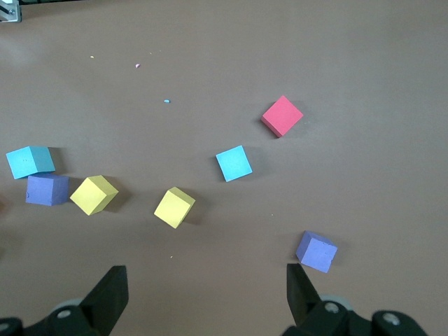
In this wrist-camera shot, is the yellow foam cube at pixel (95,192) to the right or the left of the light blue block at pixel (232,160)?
left
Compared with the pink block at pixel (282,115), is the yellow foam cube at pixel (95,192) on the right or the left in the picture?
left
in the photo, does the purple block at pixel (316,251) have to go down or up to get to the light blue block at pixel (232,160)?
up
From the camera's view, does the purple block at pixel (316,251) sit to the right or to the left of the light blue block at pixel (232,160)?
right
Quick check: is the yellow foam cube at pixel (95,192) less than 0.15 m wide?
yes
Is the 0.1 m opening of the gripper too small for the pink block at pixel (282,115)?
no
